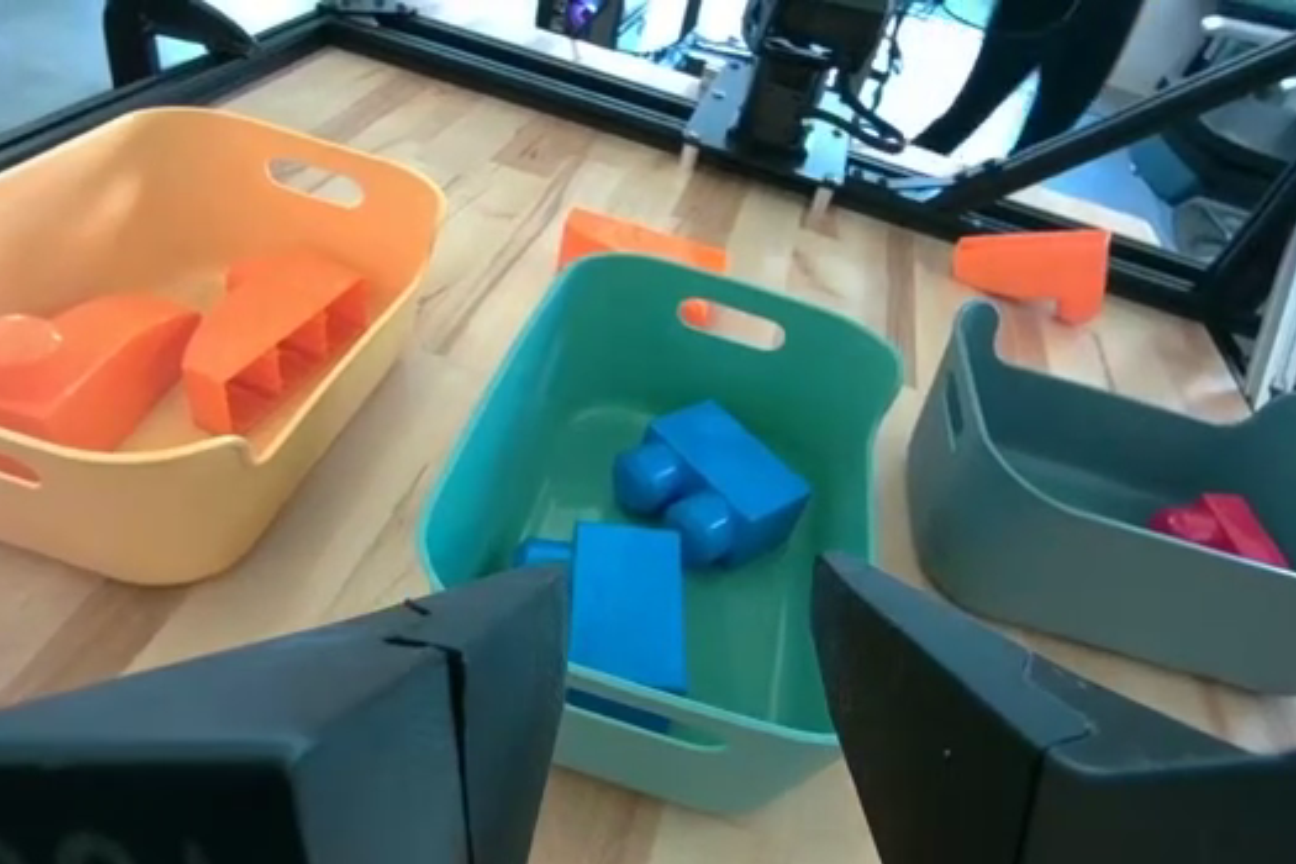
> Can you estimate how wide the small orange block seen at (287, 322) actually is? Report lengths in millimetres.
48
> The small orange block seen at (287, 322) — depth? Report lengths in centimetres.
33.7
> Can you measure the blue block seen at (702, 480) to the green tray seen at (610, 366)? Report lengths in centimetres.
7.6
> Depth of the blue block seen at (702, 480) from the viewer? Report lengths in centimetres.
32.6
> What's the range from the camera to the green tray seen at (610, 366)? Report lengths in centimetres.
36.8
